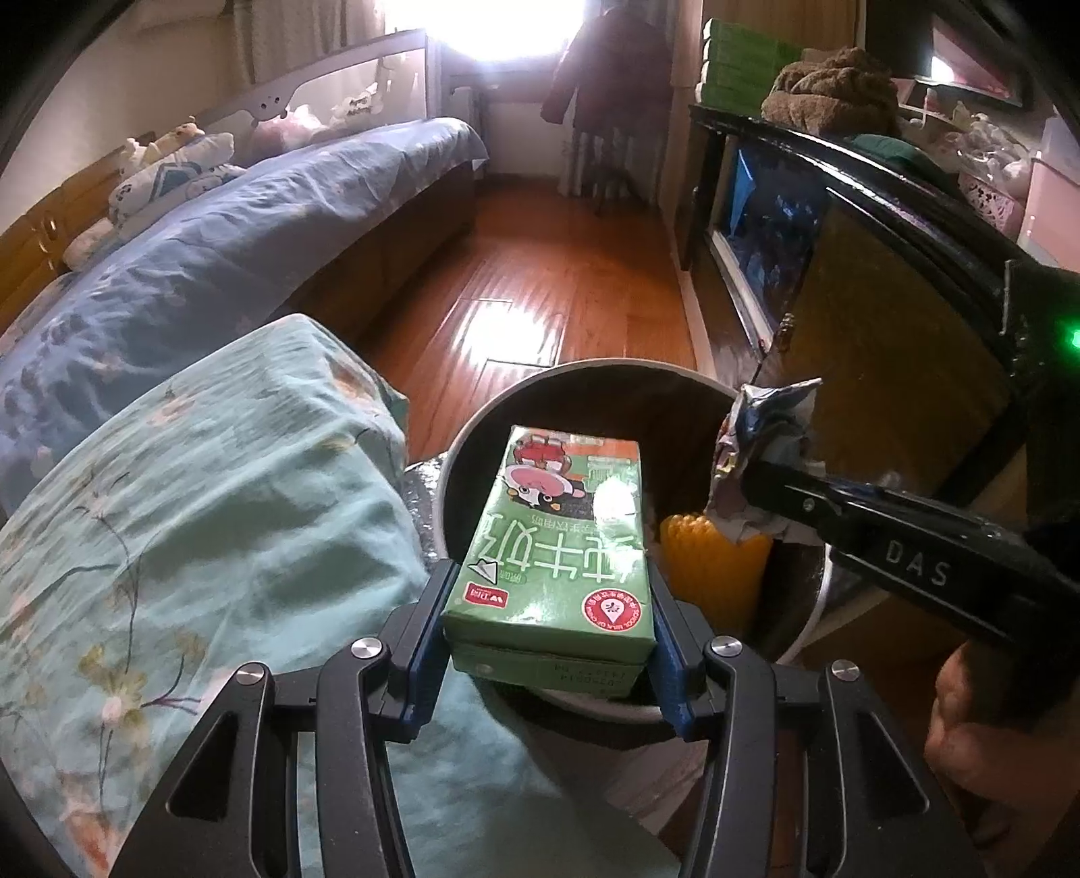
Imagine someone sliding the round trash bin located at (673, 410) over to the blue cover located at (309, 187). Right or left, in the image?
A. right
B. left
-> B
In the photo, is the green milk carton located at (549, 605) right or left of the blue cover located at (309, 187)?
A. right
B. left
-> A
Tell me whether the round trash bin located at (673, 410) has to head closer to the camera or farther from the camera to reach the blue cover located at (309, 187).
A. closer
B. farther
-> B
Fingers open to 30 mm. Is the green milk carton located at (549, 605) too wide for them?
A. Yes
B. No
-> A
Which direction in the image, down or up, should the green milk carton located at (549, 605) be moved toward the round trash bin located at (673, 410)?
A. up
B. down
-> A
